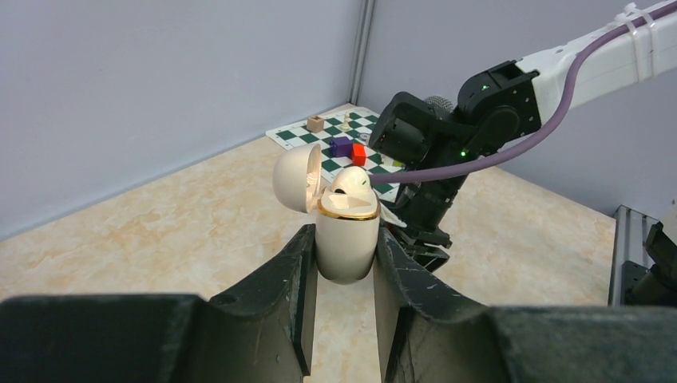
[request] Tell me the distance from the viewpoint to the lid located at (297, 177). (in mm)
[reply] 113 millimetres or so.
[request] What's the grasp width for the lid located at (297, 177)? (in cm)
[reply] About 1.7 centimetres across.
